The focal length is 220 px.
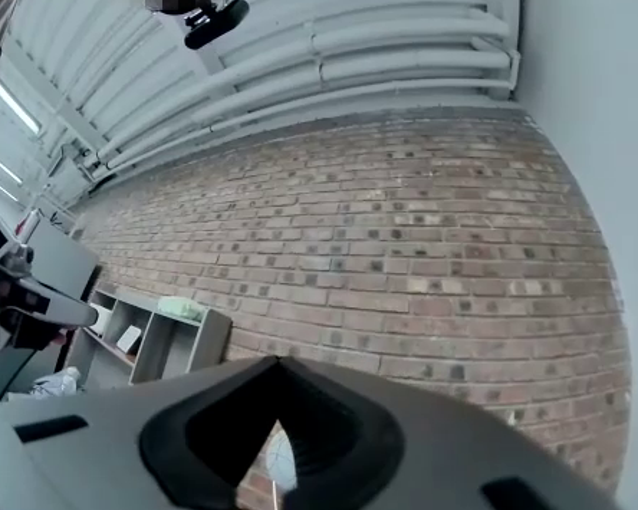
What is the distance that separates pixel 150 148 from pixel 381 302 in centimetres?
215.4

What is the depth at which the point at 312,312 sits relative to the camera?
668 mm

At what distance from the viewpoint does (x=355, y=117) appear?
1162 mm

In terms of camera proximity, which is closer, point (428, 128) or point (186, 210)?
point (428, 128)

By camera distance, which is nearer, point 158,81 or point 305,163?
point 305,163

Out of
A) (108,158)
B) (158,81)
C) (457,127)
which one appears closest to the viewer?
(457,127)

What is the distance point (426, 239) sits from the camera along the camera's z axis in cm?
70.1

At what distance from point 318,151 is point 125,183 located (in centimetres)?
229.8

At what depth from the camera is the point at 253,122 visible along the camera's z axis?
1.316 meters

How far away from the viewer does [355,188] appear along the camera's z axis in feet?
2.873

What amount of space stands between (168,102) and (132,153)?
0.782 m

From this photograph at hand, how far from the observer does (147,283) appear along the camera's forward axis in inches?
35.55

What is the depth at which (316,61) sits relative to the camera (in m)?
0.952

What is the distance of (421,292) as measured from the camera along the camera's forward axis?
625mm

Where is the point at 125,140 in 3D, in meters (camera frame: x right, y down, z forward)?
(-1.723, -1.084, 1.354)

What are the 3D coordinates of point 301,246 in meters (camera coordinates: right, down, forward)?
(-0.066, -0.032, 0.800)

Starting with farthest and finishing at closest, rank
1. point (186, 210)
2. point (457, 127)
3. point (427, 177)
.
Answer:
point (186, 210) > point (457, 127) > point (427, 177)

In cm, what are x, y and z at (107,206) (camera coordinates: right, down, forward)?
(-230.5, -55.5, 166.2)

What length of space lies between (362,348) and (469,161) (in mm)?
860

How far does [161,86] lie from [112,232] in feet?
4.504

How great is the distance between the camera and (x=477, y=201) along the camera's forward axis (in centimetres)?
71.9

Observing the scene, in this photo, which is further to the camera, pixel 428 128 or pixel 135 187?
pixel 135 187

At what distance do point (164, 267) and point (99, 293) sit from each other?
0.407m
